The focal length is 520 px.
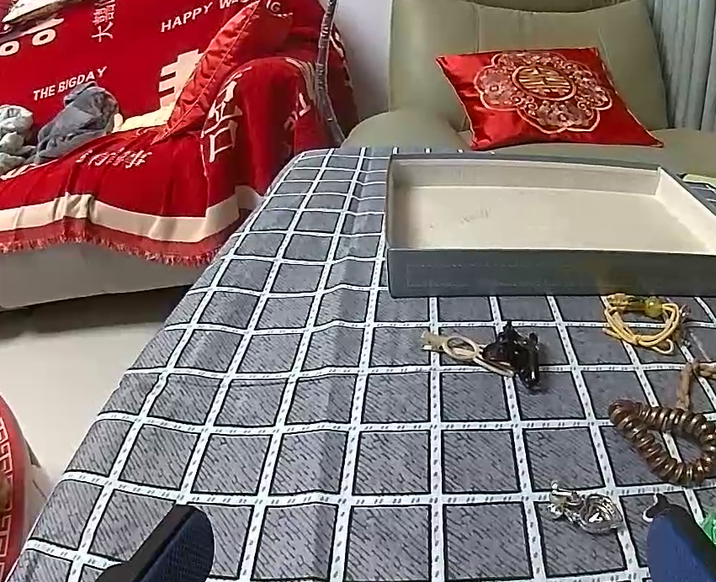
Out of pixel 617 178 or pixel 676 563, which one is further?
pixel 617 178

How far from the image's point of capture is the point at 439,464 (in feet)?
0.725

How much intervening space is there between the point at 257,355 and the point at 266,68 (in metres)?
0.838

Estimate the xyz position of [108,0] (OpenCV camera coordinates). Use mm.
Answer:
(-862, -998, 1413)

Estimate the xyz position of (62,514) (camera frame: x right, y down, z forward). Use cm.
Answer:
(-14.3, 9.8, 20.0)

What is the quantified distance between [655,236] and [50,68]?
186.5 centimetres

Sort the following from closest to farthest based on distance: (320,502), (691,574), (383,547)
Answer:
(691,574) < (383,547) < (320,502)

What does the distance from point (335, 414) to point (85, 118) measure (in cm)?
149.2

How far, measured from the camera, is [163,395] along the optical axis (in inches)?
10.77

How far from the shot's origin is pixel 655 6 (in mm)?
1275

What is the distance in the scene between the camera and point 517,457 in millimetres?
220

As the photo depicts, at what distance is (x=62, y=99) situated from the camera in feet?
4.878

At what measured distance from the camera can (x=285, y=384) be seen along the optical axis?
280mm

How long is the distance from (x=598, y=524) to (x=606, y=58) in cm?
139.7

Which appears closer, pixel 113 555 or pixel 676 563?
pixel 676 563

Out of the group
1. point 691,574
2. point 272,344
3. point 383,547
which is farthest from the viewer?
point 272,344

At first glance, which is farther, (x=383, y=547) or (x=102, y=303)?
(x=102, y=303)

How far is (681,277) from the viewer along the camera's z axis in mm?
315

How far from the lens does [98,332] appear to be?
52.08 inches

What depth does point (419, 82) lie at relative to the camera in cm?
127.4

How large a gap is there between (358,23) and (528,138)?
99.5 centimetres

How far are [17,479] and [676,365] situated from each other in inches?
25.48

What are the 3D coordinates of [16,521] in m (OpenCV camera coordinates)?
(-0.377, 0.225, 0.428)
